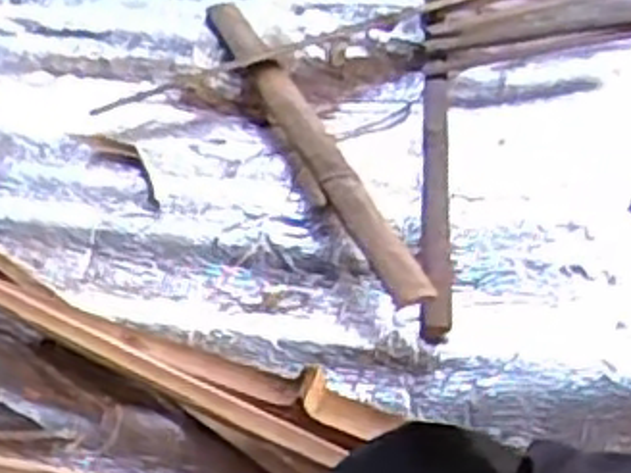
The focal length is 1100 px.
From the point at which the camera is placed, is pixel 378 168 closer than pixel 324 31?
Yes

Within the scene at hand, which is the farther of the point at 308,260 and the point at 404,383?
the point at 308,260

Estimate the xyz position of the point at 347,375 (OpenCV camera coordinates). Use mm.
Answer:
(23, 103, 815)

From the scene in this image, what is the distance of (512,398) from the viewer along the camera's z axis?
0.80 metres

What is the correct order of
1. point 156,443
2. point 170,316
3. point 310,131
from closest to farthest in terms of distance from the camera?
point 156,443 → point 170,316 → point 310,131

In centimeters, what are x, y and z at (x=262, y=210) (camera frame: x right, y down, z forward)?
(-4.6, -2.3, 95.9)

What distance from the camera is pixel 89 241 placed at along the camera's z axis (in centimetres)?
91.8

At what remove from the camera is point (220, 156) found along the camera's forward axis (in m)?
1.00

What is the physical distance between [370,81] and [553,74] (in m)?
0.18

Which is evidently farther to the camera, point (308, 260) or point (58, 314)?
point (308, 260)

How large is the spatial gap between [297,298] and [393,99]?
288 mm

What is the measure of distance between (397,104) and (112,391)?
44.1cm

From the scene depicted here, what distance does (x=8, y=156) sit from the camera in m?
0.99

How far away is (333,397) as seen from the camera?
787 millimetres

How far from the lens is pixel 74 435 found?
2.525ft

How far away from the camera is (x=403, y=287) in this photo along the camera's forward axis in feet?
2.80

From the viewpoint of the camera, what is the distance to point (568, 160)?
1.01 meters

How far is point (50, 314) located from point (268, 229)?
0.20 metres

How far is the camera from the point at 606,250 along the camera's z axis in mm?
918

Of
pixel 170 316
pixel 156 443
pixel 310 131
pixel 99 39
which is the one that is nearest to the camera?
pixel 156 443

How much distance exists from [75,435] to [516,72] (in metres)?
0.59

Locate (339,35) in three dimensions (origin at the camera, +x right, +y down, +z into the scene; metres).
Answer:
(0.025, -0.209, 1.162)

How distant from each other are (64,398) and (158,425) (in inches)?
2.94
